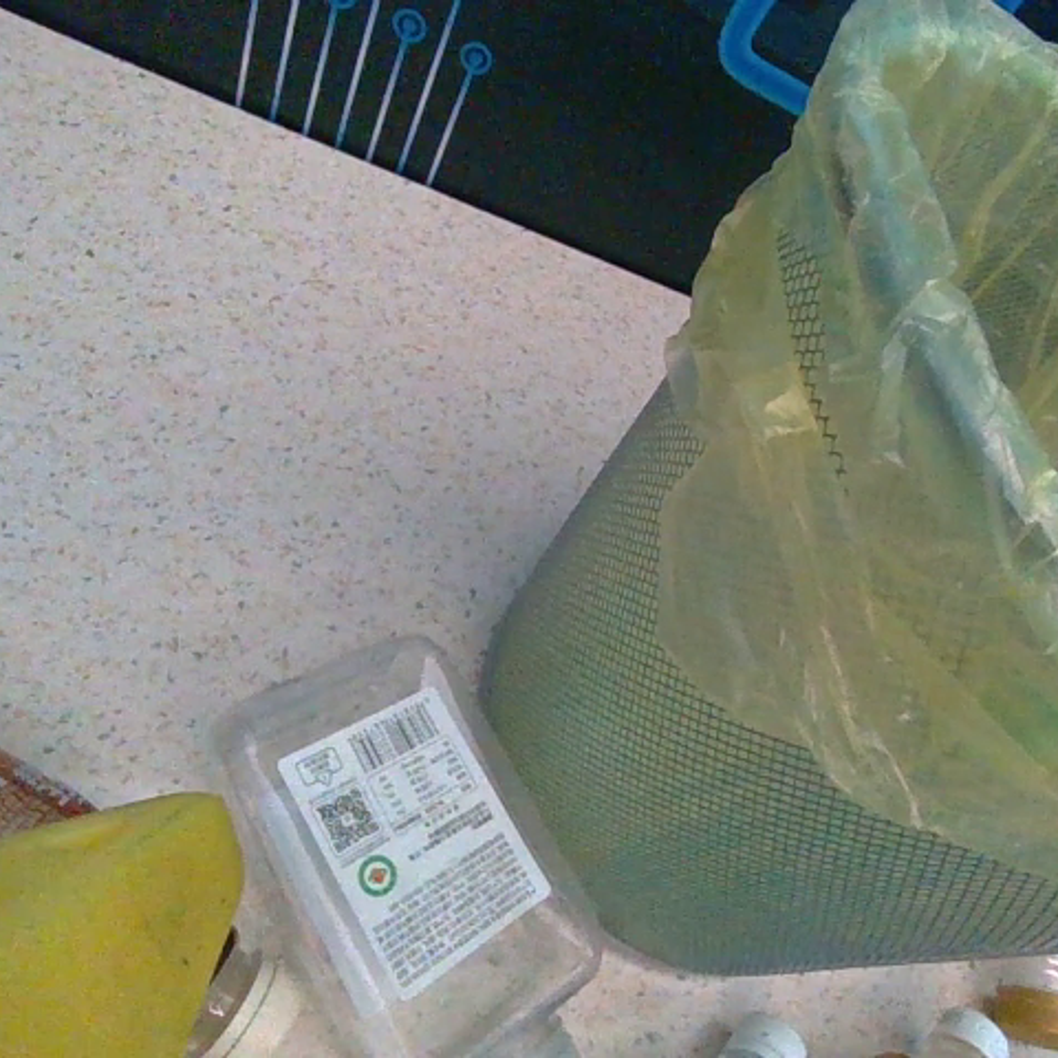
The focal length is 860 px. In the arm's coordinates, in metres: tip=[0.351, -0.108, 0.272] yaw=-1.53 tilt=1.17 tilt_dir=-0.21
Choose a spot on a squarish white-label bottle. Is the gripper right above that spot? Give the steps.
Squarish white-label bottle: pixel (415, 849)
Where the gripper would land: (269, 1026)
Offset right in the image ≈ 0.030 m
Offset up in the image ≈ 0.052 m
Image right, in the arm's axes = (cos(yaw), sin(yaw)) = (cos(-1.53), sin(-1.53)) = (0.041, -0.999)
Image up, in the arm's axes = (-sin(yaw), cos(yaw)) = (0.999, 0.041)
Move = offset right × image right + offset up × image up = 0.030 × (0.041, -0.999) + 0.052 × (0.999, 0.041) = (0.053, -0.028) m
Target = tip + move = (0.351, -0.108) + (0.053, -0.028) = (0.404, -0.136) m
Distance to move = √(0.053² + (-0.028)²) = 0.060 m
Lined up (within 0.02 m)? 0.060 ≥ 0.02, so no
